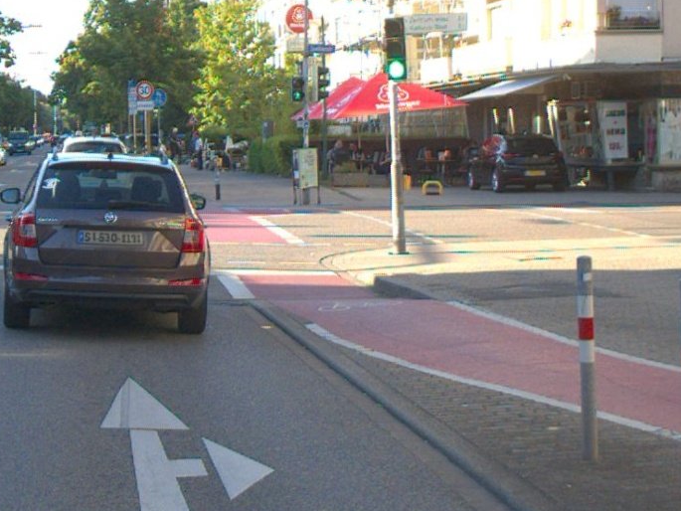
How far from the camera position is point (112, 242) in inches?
487

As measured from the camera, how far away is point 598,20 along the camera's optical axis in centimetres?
4015

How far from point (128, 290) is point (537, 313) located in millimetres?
3745

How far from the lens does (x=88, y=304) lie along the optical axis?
1238cm

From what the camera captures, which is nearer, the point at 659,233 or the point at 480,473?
the point at 480,473

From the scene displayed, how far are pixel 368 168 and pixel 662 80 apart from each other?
32.9ft

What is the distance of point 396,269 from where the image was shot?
20155mm

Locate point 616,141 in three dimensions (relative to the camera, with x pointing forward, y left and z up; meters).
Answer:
(41.92, -6.94, 2.79)

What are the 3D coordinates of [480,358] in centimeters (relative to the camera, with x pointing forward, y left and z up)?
(1162, -97, -68)

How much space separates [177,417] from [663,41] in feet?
108

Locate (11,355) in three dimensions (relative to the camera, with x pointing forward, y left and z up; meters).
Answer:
(11.71, 2.42, -0.71)

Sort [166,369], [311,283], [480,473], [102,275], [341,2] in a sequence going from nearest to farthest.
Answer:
[480,473] → [166,369] → [102,275] → [311,283] → [341,2]

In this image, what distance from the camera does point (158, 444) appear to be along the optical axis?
8.39 m

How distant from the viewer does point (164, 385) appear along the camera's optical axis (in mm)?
10408

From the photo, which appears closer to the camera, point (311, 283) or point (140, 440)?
point (140, 440)

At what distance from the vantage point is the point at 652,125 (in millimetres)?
41472

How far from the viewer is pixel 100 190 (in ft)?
40.6

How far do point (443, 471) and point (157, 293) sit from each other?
16.3 feet

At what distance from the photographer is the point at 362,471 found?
779 centimetres

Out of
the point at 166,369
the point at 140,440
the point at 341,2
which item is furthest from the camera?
the point at 341,2

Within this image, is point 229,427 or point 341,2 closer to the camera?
point 229,427

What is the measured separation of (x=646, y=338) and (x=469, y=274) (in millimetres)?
5782

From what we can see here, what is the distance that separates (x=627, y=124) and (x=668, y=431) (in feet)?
113
